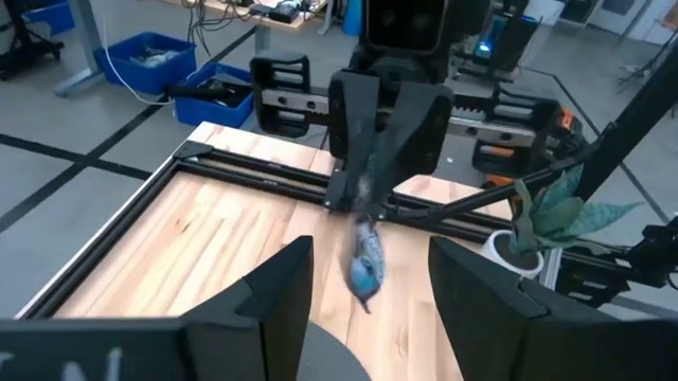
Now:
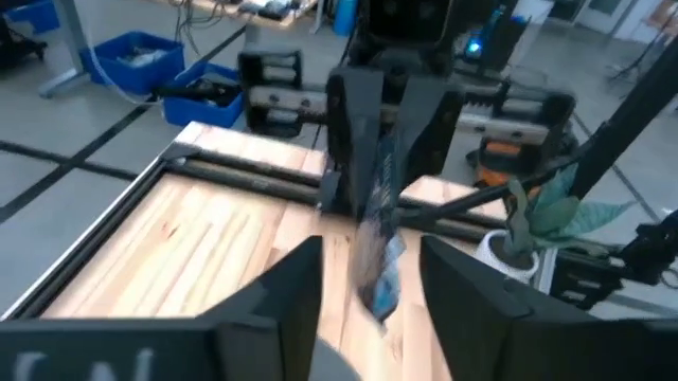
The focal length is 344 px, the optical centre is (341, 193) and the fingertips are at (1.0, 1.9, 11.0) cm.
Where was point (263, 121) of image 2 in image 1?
[272, 121]
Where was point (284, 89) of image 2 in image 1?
[291, 92]
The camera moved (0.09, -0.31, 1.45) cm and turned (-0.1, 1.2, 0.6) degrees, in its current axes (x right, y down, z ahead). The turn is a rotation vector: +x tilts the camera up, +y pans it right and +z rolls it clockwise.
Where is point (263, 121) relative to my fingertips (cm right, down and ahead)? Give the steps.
Same point in image 1: (272, 121)
Lens distortion: small
With the camera's turn undone = (272, 121) rotated by (0.1, -1.2, -0.6) degrees = (264, 121)
Disparity in x = 264 - 263 = 1 px, too small to triangulate
Depth ≈ 22.7 cm
Right of the camera = (x - centre x) * depth / focal length = (263 - 341) * 22.7 / 344 = -5.1 cm
Down from the camera = (y - centre y) * depth / focal length = (121 - 193) * 22.7 / 344 = -4.8 cm
From the fingertips = (right, down, depth) - fingertips = (-5.1, -4.8, 22.7) - (1.0, 1.9, 11.0) = (-6.1, -6.7, 11.7) cm
Is that point where the fingertips would close? no
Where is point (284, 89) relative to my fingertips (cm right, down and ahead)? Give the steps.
Same point in image 1: (291, 92)
Lens distortion: small
With the camera's turn undone = (291, 92) rotated by (0.1, -1.2, -0.6) degrees = (283, 92)
Disparity in y = 92 - 89 = 3 px, too small to triangulate
Depth ≈ 20.5 cm
Right of the camera = (x - centre x) * depth / focal length = (284 - 341) * 20.5 / 344 = -3.4 cm
Down from the camera = (y - centre y) * depth / focal length = (89 - 193) * 20.5 / 344 = -6.2 cm
From the fingertips = (right, down, depth) - fingertips = (-3.4, -6.2, 20.5) - (1.0, 1.9, 11.0) = (-4.4, -8.1, 9.5) cm
Is that point where the fingertips would close? no
